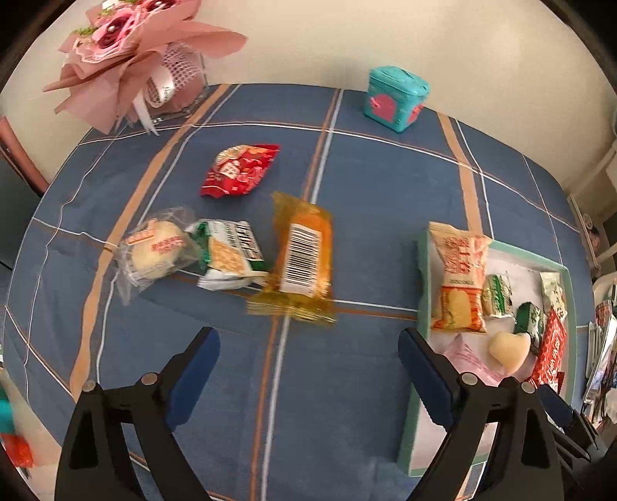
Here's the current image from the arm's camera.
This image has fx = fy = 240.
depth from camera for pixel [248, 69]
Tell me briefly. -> It's roughly 32.9 centimeters from the lens.
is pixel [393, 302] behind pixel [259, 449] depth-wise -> Yes
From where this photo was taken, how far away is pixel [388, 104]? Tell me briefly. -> The camera is 26.7 centimeters from pixel [388, 104].
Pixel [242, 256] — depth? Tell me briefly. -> It's about 18.1 centimeters away.
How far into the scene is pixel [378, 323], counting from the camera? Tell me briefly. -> Its depth is about 19.8 centimeters.
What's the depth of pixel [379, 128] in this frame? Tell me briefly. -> Approximately 29.9 centimeters.
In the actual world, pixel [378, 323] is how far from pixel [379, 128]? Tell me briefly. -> Roughly 27.7 centimeters in a straight line.
